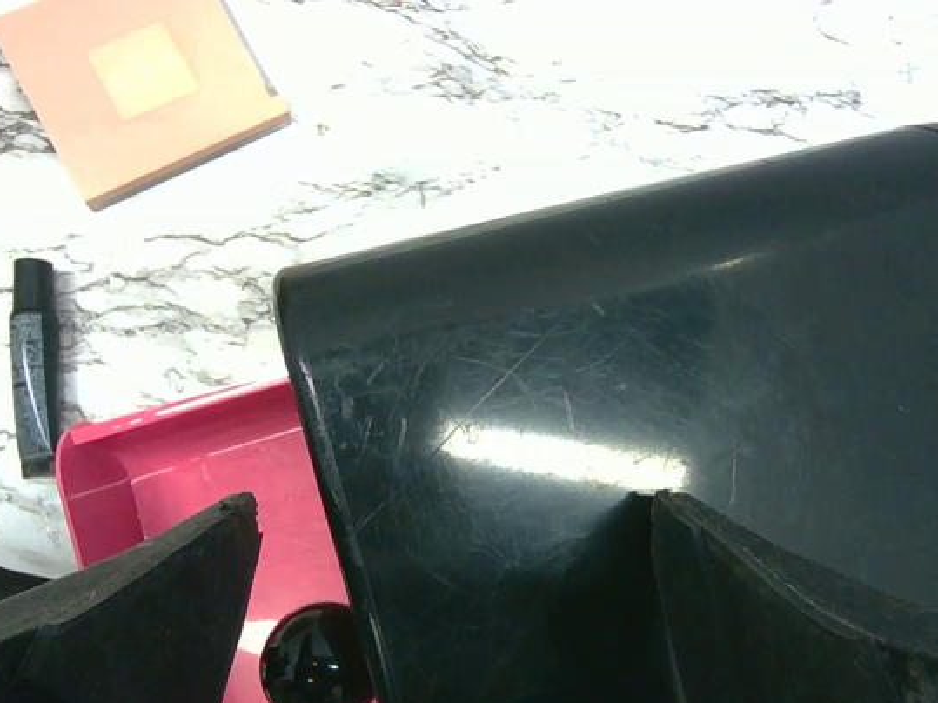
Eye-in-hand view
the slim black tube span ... 99 millimetres
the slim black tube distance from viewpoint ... 298 millimetres
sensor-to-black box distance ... 150 millimetres
